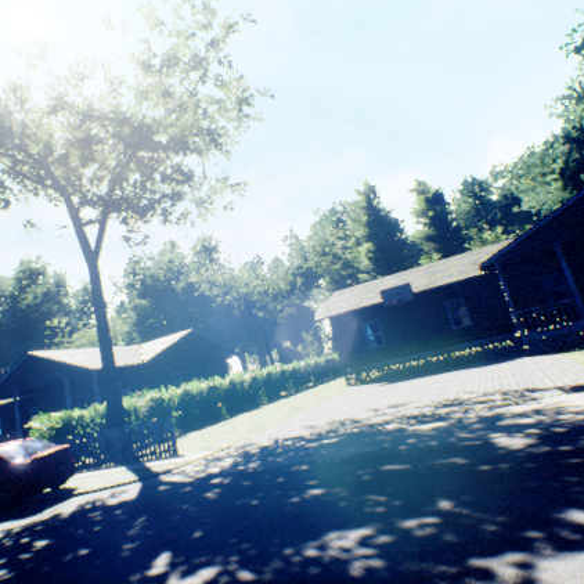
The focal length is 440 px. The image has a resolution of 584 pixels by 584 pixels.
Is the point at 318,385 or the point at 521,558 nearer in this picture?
the point at 521,558

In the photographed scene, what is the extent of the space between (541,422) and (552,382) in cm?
501

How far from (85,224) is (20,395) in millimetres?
18588

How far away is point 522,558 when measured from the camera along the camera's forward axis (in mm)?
3895

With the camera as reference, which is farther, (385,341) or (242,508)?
(385,341)

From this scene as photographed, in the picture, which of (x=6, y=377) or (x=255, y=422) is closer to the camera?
(x=255, y=422)

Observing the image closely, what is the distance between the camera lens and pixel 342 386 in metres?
30.1

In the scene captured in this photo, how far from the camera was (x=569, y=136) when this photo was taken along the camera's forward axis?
3666cm

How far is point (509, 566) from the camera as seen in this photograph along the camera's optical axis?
381 centimetres

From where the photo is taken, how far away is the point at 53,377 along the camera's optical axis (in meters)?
27.5

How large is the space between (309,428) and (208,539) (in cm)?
844

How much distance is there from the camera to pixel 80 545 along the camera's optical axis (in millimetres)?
6789

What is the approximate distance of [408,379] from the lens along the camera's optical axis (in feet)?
77.4

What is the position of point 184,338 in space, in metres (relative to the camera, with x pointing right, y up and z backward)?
(-8.73, -3.65, -35.19)

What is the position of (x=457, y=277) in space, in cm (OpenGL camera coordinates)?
(923, 91, -2602)

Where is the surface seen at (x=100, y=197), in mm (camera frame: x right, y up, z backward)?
(-8079, 3985, -17706)

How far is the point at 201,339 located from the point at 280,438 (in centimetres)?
2492

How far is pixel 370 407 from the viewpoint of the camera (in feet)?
52.1

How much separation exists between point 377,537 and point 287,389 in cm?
3364

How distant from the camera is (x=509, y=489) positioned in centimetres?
543

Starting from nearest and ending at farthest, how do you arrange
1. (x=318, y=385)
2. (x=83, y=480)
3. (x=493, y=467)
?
(x=493, y=467), (x=83, y=480), (x=318, y=385)

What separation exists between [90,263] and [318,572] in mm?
17922

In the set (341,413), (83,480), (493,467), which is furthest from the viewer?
(341,413)
